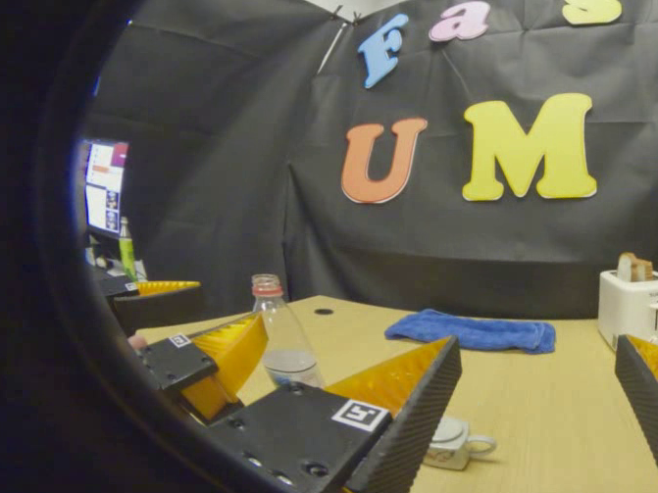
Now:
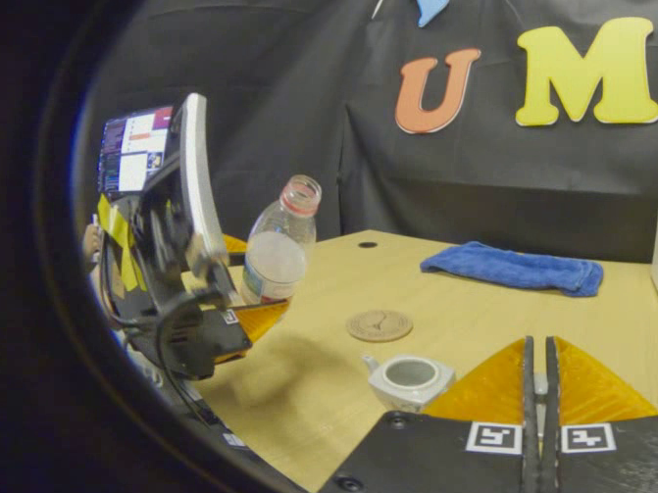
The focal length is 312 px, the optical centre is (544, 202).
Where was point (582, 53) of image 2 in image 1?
[525, 130]
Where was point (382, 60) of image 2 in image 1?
[328, 120]
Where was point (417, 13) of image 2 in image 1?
[364, 72]
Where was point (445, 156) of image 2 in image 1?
[393, 227]
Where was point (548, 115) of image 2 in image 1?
[493, 190]
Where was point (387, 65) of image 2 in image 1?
[332, 126]
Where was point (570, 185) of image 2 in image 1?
[516, 254]
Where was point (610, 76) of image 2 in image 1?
[551, 154]
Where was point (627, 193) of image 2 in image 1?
[569, 261]
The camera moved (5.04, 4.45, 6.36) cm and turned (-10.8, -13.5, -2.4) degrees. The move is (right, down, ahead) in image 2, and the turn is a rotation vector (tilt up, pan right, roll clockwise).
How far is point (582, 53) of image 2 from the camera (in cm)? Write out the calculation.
Same point in image 1: (525, 130)
Lens distortion: too large to triangulate
Depth ≈ 68.2 cm
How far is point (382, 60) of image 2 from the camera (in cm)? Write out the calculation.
Same point in image 1: (328, 120)
Lens distortion: too large to triangulate
Depth ≈ 97.0 cm
